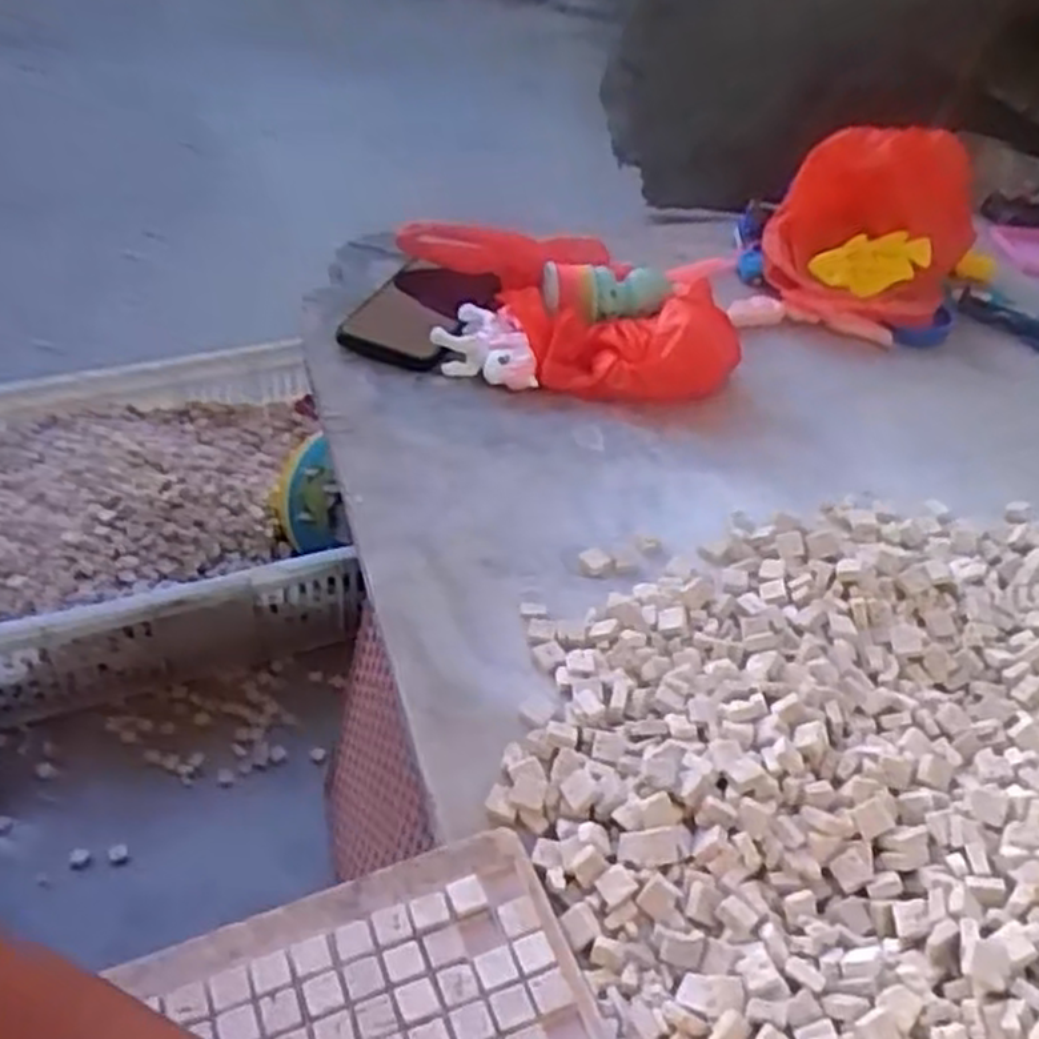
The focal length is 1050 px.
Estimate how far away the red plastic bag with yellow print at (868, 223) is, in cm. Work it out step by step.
Endpoints: (882, 128), (882, 344)
Physical span ≈ 18.8 cm
Apparent span = 344 - 128 = 216 px
Depth = focal length * physical span / apparent span = 1050 * 18.8 / 216 = 91.4 cm
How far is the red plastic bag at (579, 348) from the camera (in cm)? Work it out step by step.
Endpoints: (399, 248), (711, 285)
Physical span ≈ 24.6 cm
Apparent span = sqrt((711 - 399)^2 + (285 - 248)^2) = 314 px
Depth = focal length * physical span / apparent span = 1050 * 24.6 / 314 = 82.3 cm
